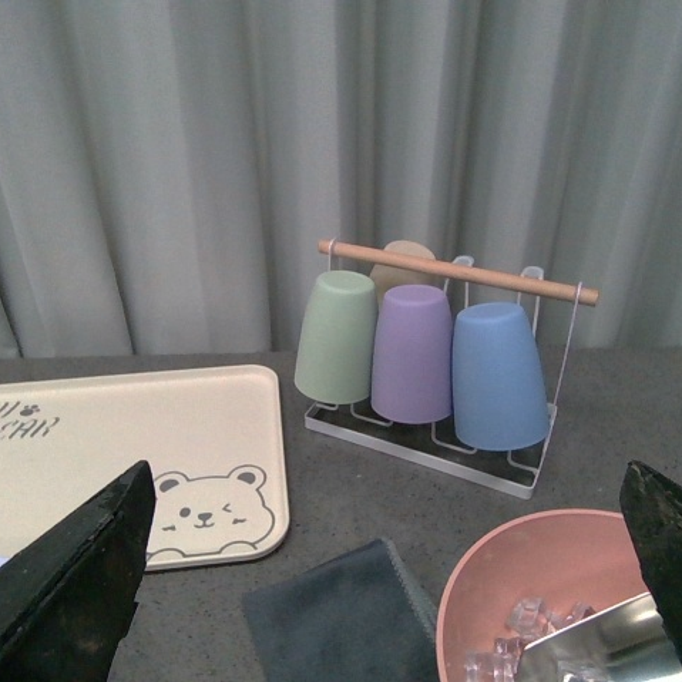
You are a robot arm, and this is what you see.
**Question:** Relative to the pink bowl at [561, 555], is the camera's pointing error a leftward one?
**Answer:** Yes

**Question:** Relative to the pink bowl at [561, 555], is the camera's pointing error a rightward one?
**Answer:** No

